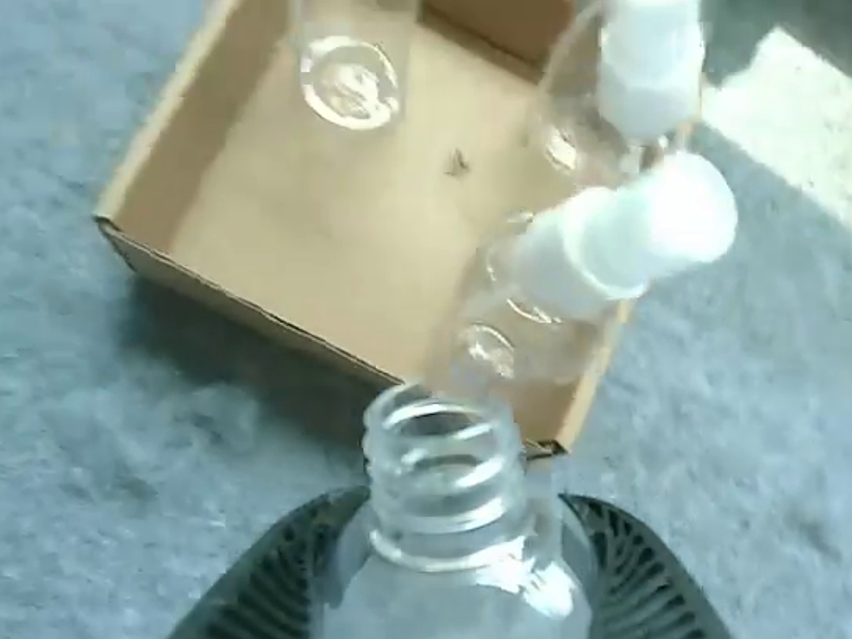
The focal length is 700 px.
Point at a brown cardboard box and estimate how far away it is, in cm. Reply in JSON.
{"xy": [331, 240], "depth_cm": 25.4}
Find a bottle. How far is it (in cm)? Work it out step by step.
Position in the image: (353, 39)
Edge pixels: (299, 64), (407, 64)
Apparent size = 407 - 299 = 108 px
True size ≈ 4.0 cm
Distance from the camera = focal length · true size / apparent size = 700 · 4.0 / 108 = 25.9 cm
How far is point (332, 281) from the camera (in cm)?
25.2
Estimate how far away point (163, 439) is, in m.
0.230
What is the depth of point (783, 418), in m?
0.280
